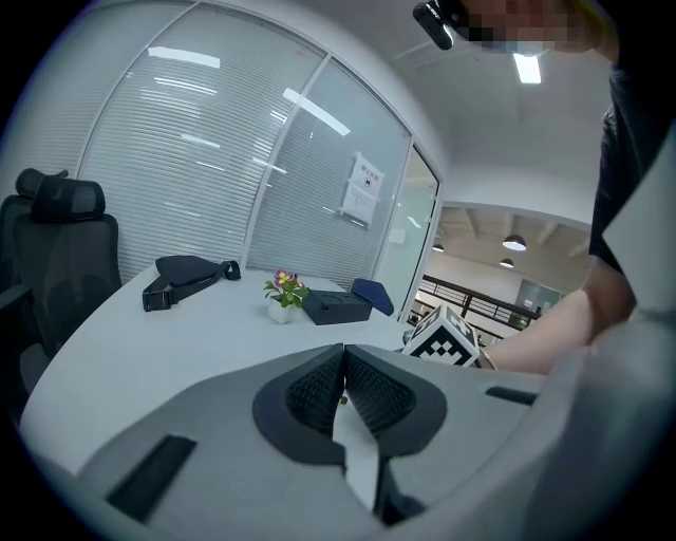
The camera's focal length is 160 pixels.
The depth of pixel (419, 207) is one hundred seventy-seven centimetres.
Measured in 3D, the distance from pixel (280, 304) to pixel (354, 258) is ninety-three centimetres.
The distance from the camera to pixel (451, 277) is three hundred fifty-four centimetres.
